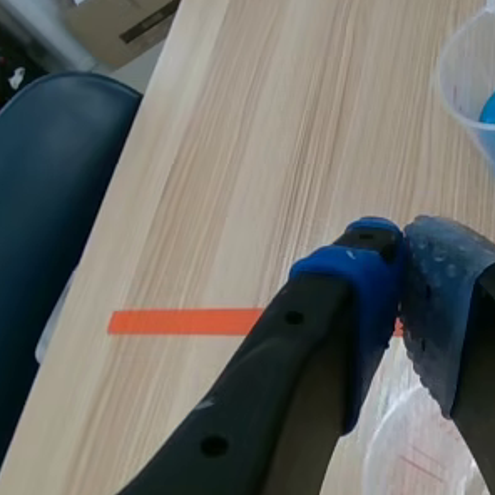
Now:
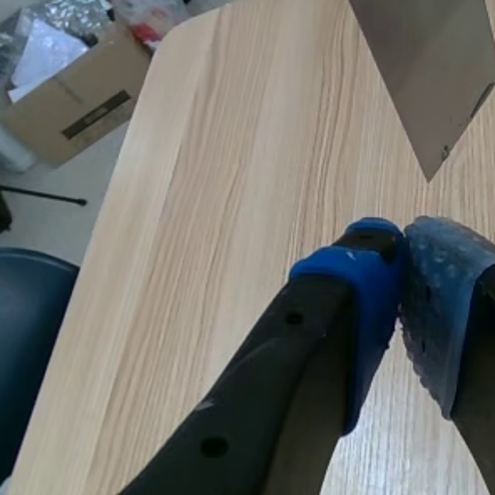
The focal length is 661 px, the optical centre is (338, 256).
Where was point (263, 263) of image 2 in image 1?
[293, 78]
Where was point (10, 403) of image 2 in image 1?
[85, 200]
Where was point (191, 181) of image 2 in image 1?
[238, 22]
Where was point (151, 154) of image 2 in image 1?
[206, 4]
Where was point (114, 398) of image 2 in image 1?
[169, 182]
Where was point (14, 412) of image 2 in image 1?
[87, 207]
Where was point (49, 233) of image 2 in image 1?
hidden
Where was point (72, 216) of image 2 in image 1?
hidden
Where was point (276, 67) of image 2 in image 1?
out of view
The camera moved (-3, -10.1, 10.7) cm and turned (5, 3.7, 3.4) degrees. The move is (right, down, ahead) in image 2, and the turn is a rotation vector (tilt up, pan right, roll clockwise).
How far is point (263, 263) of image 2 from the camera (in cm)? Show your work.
In image 1: (293, 78)
Lens distortion: small
Corrected for the turn = (293, 78) rotated by (-5, -3.7, -3.4) degrees = (242, 142)
Disparity in y = 142 - 263 = -121 px
Pixels from centre = 142 - 256 = -114 px
Depth = (focal length · move down - pixels from centre · move ahead) / disparity = (661 · (-10.1) - (-114) · 10.7) / (-121) = (-6676.1 - (-1219.8)) / (-121) = -5456.3 / (-121) = 45.1 cm
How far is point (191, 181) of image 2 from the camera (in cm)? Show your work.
In image 1: (238, 22)
Lens distortion: small
Corrected for the turn = (238, 22) rotated by (-5, -3.7, -3.4) degrees = (185, 90)
Disparity in y = 90 - 181 = -91 px
Pixels from centre = 90 - 256 = -166 px
Depth = (focal length · move down - pixels from centre · move ahead) / disparity = (661 · (-10.1) - (-166) · 10.7) / (-91) = (-6676.1 - (-1776.2)) / (-91) = -4899.9 / (-91) = 53.8 cm
